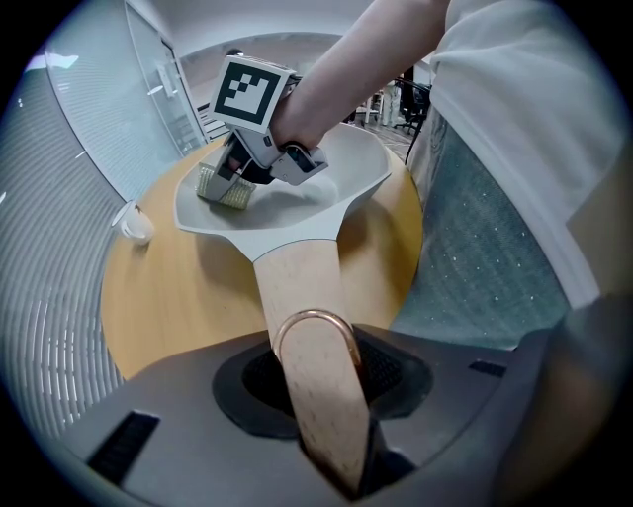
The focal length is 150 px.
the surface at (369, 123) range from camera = 2670 millimeters
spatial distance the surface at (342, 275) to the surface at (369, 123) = 3995 millimeters
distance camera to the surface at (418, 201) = 235 millimeters
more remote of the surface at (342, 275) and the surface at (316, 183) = The surface at (316, 183)
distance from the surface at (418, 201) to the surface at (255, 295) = 302 millimeters
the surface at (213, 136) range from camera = 2363 millimeters
